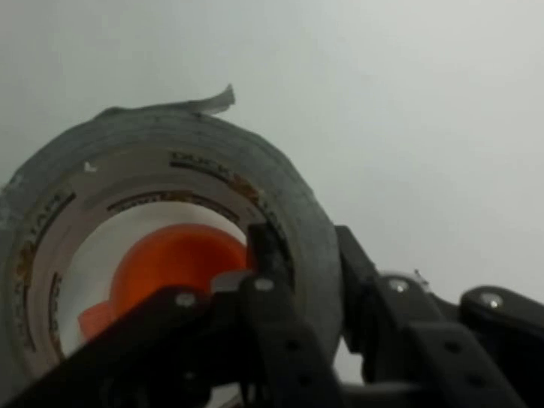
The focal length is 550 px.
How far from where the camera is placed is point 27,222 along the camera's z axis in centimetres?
14.4

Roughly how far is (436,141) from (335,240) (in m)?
0.102

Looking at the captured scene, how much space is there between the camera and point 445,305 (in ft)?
0.445

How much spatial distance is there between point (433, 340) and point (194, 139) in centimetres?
8.0

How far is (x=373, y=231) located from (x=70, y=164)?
0.137 metres

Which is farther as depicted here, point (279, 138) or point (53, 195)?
point (279, 138)

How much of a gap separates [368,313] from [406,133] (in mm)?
119

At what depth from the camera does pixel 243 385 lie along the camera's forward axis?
0.393ft

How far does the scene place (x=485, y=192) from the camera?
0.241 metres

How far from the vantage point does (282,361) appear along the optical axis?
9.6cm

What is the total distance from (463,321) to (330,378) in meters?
0.046

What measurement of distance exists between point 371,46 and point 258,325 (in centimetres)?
16.1

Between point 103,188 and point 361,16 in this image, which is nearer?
point 103,188

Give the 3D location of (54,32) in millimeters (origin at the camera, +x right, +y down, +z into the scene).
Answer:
(-93, -74, 226)

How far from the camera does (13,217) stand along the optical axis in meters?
0.143

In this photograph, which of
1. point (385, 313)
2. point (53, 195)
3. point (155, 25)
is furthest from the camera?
point (155, 25)

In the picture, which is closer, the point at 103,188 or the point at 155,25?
the point at 103,188

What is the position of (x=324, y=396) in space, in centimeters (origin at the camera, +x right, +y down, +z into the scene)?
(0.8, 3.0, 8.8)

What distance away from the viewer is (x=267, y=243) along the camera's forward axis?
0.154 metres

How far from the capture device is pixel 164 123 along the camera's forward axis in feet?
0.493

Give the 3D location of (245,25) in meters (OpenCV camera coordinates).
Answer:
(-0.011, -0.075, 0.230)

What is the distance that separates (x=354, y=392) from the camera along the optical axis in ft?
0.325

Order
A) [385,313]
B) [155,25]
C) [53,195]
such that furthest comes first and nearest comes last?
[155,25] → [53,195] → [385,313]
